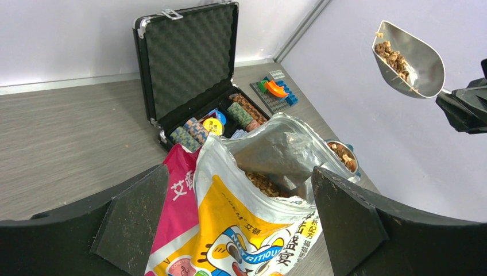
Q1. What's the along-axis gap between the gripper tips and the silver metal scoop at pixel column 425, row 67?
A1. Around 244 mm forward.

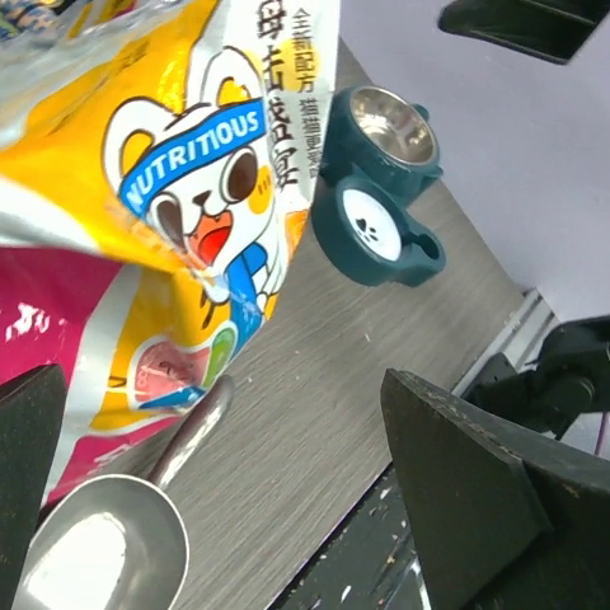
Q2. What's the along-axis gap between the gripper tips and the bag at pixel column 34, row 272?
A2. Around 46 mm forward.

